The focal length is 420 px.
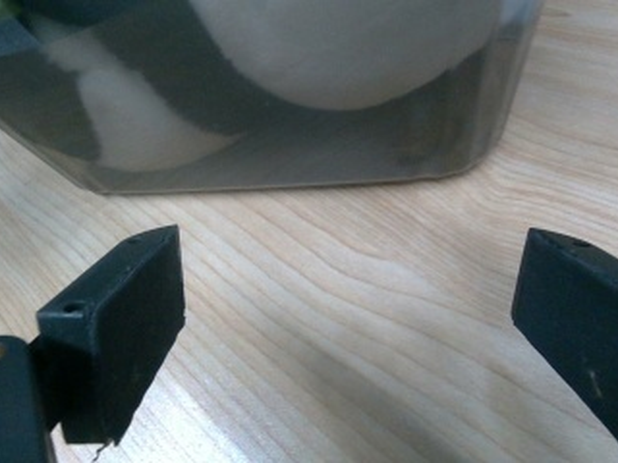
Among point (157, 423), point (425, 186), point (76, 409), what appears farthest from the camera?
point (425, 186)

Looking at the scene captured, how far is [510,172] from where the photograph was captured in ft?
0.507

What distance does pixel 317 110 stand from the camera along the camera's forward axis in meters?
0.129

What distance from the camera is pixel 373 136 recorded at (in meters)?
0.137

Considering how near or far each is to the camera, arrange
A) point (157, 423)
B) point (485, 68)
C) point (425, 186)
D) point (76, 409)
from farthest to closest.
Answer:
point (425, 186)
point (157, 423)
point (485, 68)
point (76, 409)

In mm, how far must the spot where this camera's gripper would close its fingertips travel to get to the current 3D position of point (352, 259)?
39

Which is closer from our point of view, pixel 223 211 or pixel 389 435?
pixel 389 435

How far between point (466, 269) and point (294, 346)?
62 millimetres

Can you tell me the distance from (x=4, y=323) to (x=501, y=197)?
0.203 metres

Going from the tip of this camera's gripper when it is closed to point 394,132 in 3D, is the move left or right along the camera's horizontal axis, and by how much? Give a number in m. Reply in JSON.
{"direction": "right", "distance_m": 0.019}

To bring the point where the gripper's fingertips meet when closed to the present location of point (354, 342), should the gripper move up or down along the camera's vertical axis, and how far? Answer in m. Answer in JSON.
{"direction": "down", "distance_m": 0.029}

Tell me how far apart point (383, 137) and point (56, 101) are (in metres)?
0.106

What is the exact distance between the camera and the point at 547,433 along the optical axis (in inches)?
4.26

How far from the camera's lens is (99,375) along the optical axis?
0.063 meters

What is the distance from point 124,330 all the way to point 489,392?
0.321 feet

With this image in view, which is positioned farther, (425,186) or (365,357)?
(425,186)

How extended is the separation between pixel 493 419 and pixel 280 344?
0.066 metres

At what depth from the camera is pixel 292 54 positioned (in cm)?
11.1

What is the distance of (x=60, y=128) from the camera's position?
0.482ft

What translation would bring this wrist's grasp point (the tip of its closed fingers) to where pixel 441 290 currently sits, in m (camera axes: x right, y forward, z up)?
(0.035, 0.024, -0.013)

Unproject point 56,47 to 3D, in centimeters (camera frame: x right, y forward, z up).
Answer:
(-7.0, 11.5, 5.1)

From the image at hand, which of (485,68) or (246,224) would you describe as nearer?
(485,68)

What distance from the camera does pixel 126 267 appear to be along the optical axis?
0.075 m

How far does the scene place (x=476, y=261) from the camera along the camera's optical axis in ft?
0.457

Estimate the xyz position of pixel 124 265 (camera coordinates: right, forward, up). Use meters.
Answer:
(-0.033, 0.075, -0.006)

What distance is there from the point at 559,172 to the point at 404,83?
0.242 feet

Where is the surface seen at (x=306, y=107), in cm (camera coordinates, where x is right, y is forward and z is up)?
(-0.1, 12.8, 3.8)
